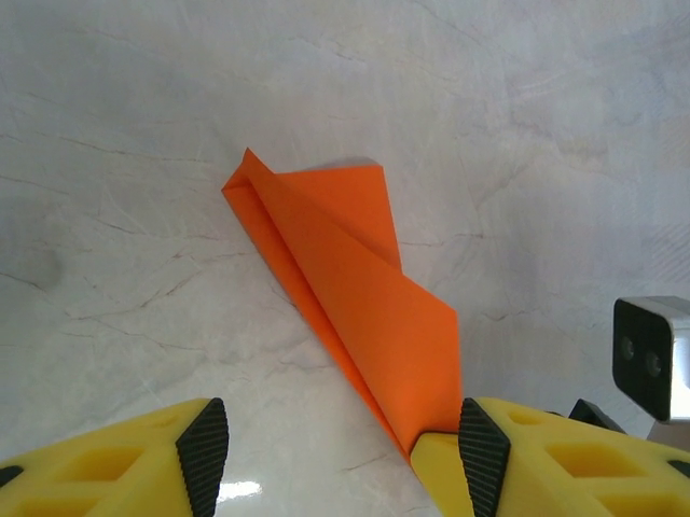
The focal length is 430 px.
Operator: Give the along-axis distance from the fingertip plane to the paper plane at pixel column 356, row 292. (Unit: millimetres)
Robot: Around 73 mm
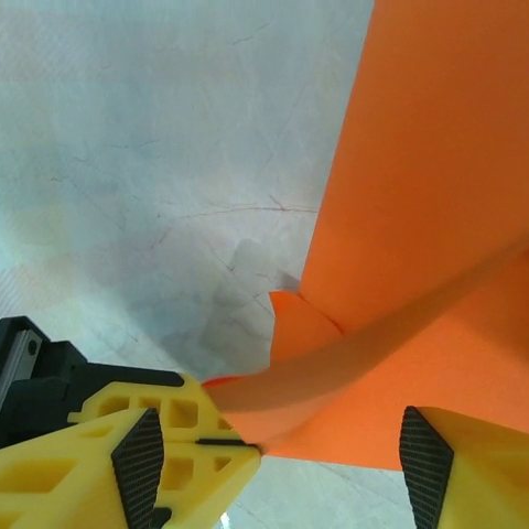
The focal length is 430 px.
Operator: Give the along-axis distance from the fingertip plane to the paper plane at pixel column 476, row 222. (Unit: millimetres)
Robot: Around 28 mm
